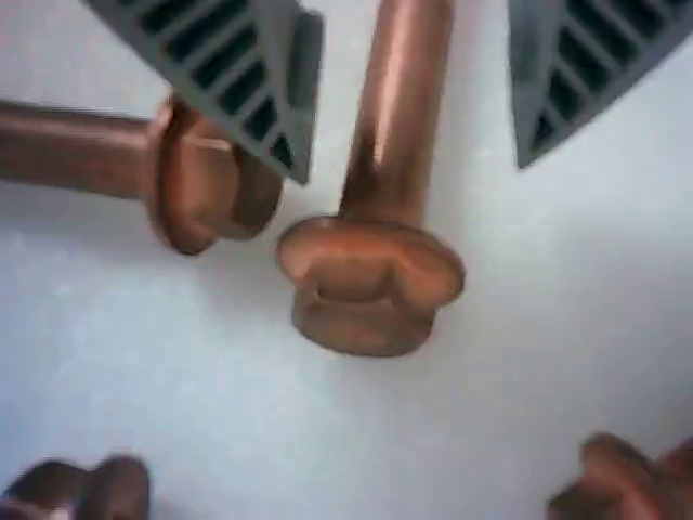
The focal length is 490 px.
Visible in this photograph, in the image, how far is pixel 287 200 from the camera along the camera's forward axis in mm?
144

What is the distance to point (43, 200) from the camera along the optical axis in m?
0.14

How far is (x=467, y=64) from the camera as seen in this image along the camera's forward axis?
0.13 meters

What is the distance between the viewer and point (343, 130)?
139 millimetres

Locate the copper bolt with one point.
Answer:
[374, 271]

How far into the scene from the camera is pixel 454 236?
150 millimetres

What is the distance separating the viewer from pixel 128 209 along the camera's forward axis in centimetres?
14.3
